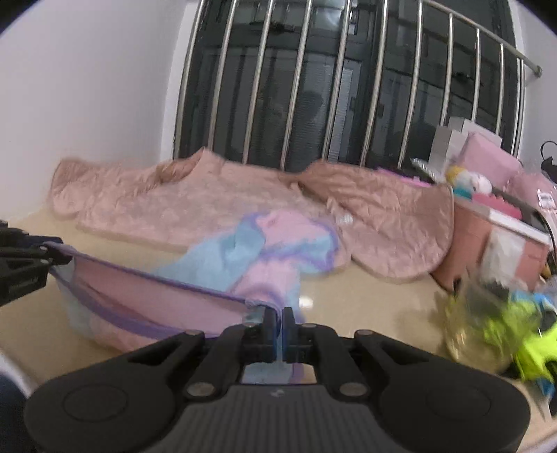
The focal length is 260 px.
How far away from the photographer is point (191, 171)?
2.465ft

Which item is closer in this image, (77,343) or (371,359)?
(371,359)

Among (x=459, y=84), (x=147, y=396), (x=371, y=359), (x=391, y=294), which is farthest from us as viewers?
(x=459, y=84)

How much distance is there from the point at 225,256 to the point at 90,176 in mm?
584

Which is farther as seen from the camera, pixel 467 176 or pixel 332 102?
pixel 332 102

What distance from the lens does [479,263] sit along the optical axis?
0.322 meters

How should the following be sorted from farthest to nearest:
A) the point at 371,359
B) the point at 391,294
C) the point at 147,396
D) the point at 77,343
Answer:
the point at 391,294 → the point at 77,343 → the point at 371,359 → the point at 147,396

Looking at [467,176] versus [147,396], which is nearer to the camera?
[147,396]

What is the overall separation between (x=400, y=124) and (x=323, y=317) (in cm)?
79.5

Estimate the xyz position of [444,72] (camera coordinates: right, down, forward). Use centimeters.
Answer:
(60.1, -65.4, 63.7)

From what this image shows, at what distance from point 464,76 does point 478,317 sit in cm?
99.2

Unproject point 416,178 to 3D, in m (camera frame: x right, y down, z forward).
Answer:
(0.380, -0.202, 0.636)

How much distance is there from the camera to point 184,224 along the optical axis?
42.8cm

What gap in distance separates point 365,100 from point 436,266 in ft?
2.263

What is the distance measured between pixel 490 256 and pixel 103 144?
975mm

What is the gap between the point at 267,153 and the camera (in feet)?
2.844

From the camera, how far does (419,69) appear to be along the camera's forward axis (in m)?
0.634

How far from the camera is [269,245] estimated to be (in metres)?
0.381

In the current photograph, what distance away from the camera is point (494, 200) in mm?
318

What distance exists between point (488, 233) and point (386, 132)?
611 millimetres

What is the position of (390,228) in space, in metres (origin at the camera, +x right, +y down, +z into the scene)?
(0.242, -0.049, 0.537)

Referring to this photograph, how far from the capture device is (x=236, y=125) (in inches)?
32.56

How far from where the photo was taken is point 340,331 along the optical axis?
25.8 centimetres
